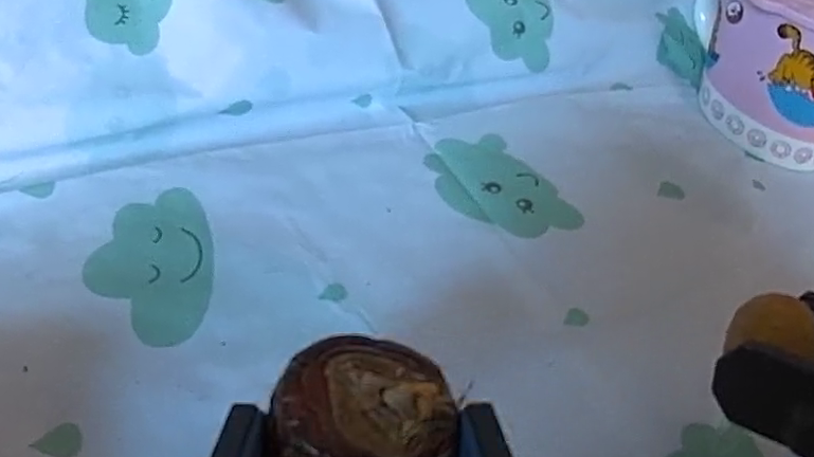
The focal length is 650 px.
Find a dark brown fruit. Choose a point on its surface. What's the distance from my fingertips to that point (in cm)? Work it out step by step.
Where the fingertips would meet: pixel (359, 428), depth ≈ 13.1 cm
Dark brown fruit: pixel (364, 416), depth ≈ 10.8 cm
Forward = object depth - fingertip depth = 10.8 - 13.1 = -2.3 cm
Right of the fingertips ≈ 0.1 cm
Down from the fingertips ≈ -0.8 cm
Straight-line distance = sqrt(forward^2 + right^2 + down^2) = sqrt((-2.3)^2 + 0.1^2 + (-0.8)^2) = 2.4 cm
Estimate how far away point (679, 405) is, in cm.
16.5
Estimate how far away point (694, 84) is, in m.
0.31
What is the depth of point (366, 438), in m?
0.11
